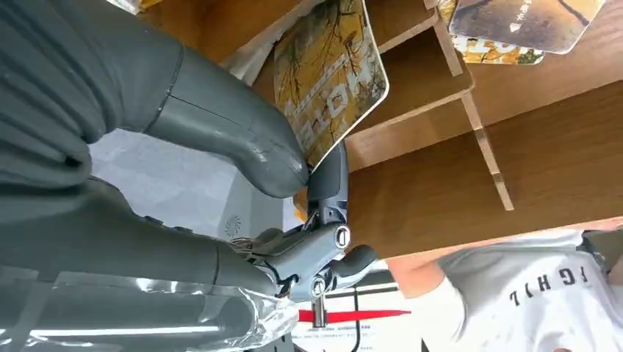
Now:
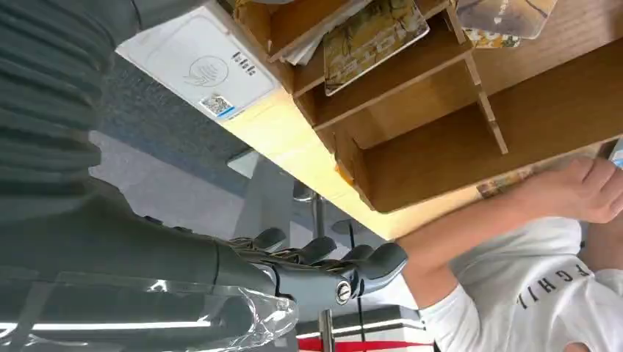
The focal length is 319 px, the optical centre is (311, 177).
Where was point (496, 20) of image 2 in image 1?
[513, 27]
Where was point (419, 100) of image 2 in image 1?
[405, 124]
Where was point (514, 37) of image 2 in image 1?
[536, 51]
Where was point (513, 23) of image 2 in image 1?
[538, 31]
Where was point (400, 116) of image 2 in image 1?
[380, 142]
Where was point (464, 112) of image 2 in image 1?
[463, 141]
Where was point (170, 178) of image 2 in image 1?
[163, 149]
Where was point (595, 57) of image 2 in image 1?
out of view
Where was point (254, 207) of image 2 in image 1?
[248, 182]
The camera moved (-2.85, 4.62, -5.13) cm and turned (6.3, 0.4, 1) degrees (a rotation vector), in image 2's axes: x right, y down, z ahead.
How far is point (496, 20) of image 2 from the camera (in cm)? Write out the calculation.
Same point in image 1: (513, 27)
Lens distortion: small
With the camera's turn undone = (513, 27) rotated by (-6.3, -0.4, -1) degrees = (499, 65)
Shift in y = 65 − 20 = 45 px
Pixels from centre = 65 − 177 = -112 px
Depth = (focal length × move down − pixels from centre × move ahead) / shift = (319 × 4.62 − (-112) × (-5.13)) / 45 = (1473.78 − 574.56) / 45 = 899.22 / 45 = 20.0 cm
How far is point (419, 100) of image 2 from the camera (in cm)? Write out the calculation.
Same point in image 1: (405, 124)
Lens distortion: small
With the camera's turn undone = (405, 124) rotated by (-6.3, -0.4, -1) degrees = (401, 158)
Shift in y = 158 − 100 = 58 px
Pixels from centre = 158 − 177 = -19 px
Depth = (focal length × move down − pixels from centre × move ahead) / shift = (319 × 4.62 − (-19) × (-5.13)) / 58 = (1473.78 − 97.47) / 58 = 1376.31 / 58 = 23.7 cm
